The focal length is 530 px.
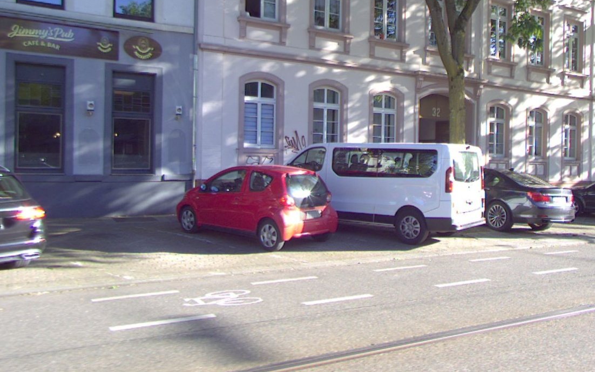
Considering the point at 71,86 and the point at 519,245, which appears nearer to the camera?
the point at 519,245

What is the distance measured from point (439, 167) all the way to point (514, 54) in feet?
40.6

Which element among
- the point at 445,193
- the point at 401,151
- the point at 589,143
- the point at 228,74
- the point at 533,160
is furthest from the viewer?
the point at 589,143

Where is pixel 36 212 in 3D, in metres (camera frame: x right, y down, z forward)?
(-3.34, 0.32, 7.03)

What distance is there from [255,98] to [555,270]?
10.1 m

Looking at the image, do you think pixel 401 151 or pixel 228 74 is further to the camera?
pixel 228 74

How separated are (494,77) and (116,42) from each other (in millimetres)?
13394

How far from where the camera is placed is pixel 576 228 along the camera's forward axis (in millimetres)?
12453

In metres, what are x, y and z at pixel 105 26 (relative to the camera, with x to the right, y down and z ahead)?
(-4.73, -3.77, 13.20)

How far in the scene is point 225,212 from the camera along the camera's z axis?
404 inches

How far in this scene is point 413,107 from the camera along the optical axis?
1784 centimetres

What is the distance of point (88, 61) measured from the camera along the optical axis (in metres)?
13.1

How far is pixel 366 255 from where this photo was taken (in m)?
8.86

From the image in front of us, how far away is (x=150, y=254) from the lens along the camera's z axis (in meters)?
8.54

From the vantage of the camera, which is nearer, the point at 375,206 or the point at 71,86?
the point at 375,206

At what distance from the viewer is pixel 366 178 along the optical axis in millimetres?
11075

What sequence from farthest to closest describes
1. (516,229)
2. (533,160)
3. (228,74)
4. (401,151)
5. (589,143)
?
(589,143) → (533,160) → (228,74) → (516,229) → (401,151)

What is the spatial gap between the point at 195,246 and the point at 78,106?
5908 mm

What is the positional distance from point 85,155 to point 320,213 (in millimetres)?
6511

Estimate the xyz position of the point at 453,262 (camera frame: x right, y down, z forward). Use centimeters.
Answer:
(243, 113, 820)

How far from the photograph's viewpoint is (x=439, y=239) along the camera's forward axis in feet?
34.4

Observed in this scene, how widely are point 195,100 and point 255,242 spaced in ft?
19.8

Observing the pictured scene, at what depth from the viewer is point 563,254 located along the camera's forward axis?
896cm
